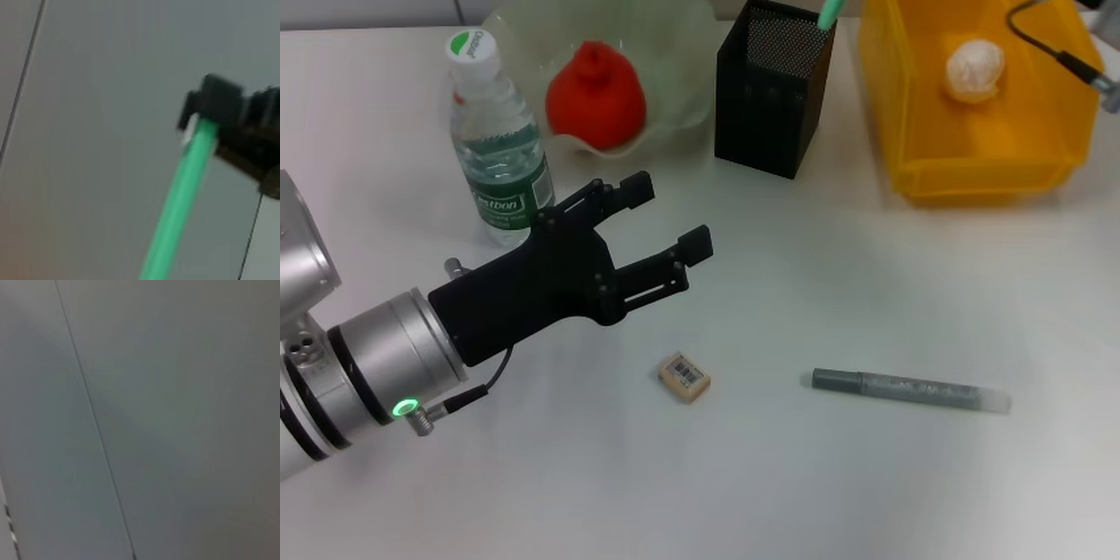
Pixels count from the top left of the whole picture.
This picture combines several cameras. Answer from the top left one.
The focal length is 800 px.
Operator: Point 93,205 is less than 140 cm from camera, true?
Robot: yes
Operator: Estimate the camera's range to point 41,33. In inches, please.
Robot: 21.6 in
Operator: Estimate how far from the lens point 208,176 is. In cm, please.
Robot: 76.2 cm
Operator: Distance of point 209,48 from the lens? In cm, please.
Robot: 72.4 cm
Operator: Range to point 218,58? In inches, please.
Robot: 29.2 in
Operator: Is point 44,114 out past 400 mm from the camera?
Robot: yes
